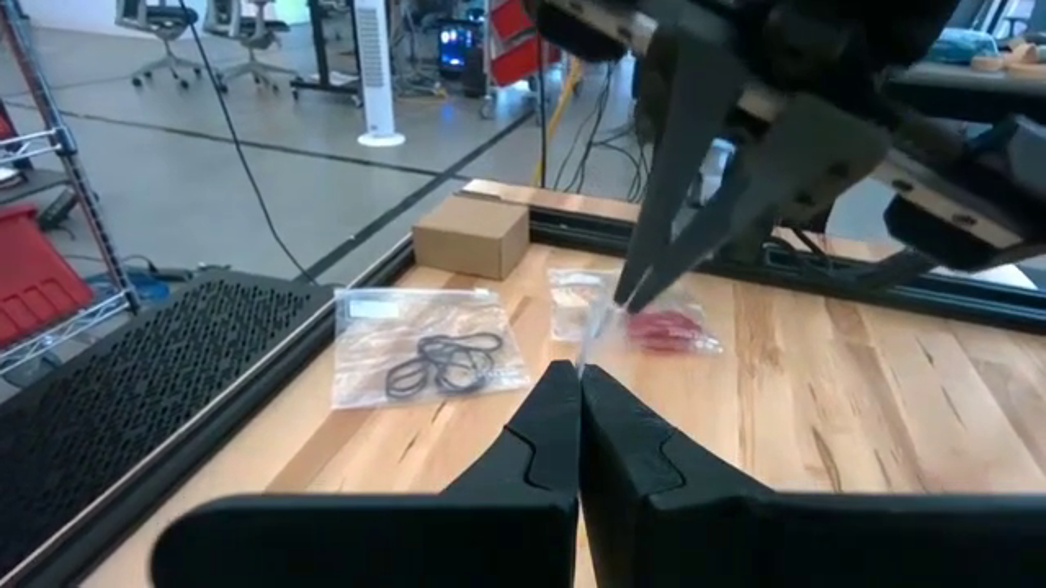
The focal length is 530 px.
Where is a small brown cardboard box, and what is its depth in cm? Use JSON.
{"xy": [474, 234], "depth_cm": 58.2}
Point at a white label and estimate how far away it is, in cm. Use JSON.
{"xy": [365, 309], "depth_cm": 51.2}
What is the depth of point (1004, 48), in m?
0.882
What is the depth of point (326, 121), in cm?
389.4
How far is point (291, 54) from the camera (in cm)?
466.7
